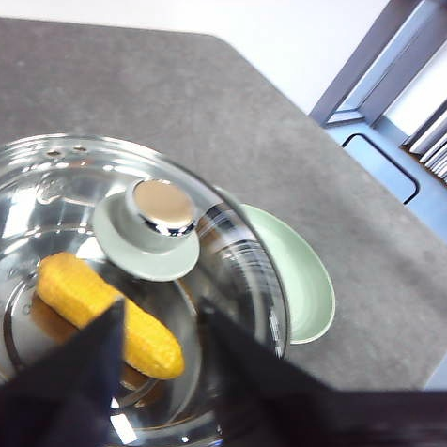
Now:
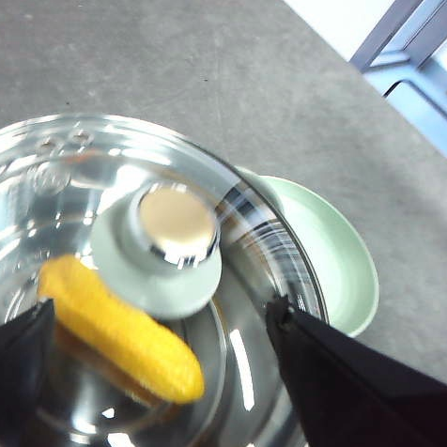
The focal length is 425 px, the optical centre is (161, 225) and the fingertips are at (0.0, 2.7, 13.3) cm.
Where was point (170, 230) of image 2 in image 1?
[158, 210]
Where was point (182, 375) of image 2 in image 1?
[165, 353]
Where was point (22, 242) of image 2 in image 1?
[26, 242]
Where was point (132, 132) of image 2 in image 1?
[123, 153]
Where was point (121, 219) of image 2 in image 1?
[118, 205]
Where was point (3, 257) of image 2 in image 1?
[10, 252]
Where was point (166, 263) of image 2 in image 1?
[157, 232]
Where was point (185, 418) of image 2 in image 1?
[168, 395]
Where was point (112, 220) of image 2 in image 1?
[110, 207]
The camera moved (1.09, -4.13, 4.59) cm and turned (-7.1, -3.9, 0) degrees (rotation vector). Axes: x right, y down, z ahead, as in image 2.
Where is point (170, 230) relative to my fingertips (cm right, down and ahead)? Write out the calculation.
In image 1: (158, 210)
Lens distortion: small
With the camera's turn undone = (158, 210) rotated by (7.1, 3.9, 0) degrees = (187, 157)
Parallax in y = 157 - 230 = -73 px
Pixels from centre = 157 - 225 = -68 px
Depth = (focal length × move down - pixels from centre × move ahead) / parallax = (425 × (-4.13) - (-68) × 4.59) / (-73) = (-1755.25 - (-312.12)) / (-73) = -1443.13 / (-73) = 19.8 cm
Right of the camera = (x - centre x) × depth / focal length = (170 - 161) × 19.8 / 425 = 0.4 cm
Down from the camera = (y - centre y) × depth / focal length = (230 - 225) × 19.8 / 425 = 0.2 cm
Offset = (right, down, depth) - fingertips = (0.4, 0.2, 19.8) - (0.0, 2.7, 13.3) = (0.4, -2.5, 6.5) cm
Would the fingertips close on that exact spot? no
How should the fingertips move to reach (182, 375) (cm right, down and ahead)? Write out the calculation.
In image 1: (165, 353)
Lens distortion: small
With the camera's turn undone = (165, 353) rotated by (7.1, 3.9, 0) degrees = (193, 298)
Parallax in y = 298 - 375 = -77 px
Pixels from centre = 298 - 225 = 73 px
Depth = (focal length × move down - pixels from centre × move ahead) / parallax = (425 × (-4.13) - 73 × 4.59) / (-77) = (-1755.25 - 335.07) / (-77) = -2090.32 / (-77) = 27.1 cm
Right of the camera = (x - centre x) × depth / focal length = (182 - 161) × 27.1 / 425 = 1.3 cm
Down from the camera = (y - centre y) × depth / focal length = (375 - 225) × 27.1 / 425 = 9.6 cm
Offset = (right, down, depth) - fingertips = (1.3, 9.6, 27.1) - (0.0, 2.7, 13.3) = (1.3, 6.9, 13.8) cm
Would the fingertips close on that exact spot? no
